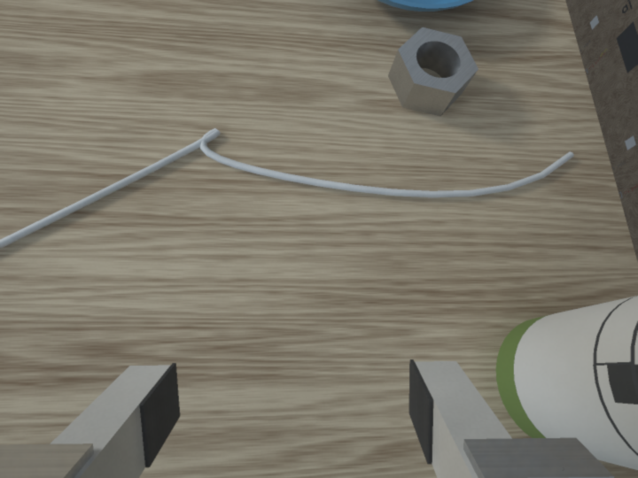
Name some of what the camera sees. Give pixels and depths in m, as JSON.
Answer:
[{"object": "nut", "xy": [437, 59], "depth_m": 0.232}]

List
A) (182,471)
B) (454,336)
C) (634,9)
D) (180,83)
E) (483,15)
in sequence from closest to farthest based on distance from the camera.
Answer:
(182,471), (454,336), (180,83), (483,15), (634,9)

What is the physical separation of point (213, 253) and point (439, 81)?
0.14 metres

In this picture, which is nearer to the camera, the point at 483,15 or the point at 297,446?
the point at 297,446

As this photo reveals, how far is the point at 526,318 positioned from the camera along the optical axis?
0.20 metres

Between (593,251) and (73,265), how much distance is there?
0.26 meters

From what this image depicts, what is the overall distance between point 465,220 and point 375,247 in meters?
0.05

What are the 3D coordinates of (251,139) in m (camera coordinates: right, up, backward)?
(-0.035, 0.052, -0.212)

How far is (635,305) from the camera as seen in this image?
0.422 feet

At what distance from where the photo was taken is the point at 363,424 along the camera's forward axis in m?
0.17

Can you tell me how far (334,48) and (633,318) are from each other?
196 millimetres

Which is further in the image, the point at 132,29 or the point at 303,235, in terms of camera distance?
the point at 132,29

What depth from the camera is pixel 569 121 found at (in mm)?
238

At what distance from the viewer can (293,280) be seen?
0.19 m

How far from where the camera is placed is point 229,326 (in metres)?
0.18

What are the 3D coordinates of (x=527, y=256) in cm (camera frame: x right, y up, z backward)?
(10.7, -0.9, -20.8)

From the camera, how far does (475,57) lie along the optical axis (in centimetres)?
24.6

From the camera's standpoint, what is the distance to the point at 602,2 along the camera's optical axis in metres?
0.67
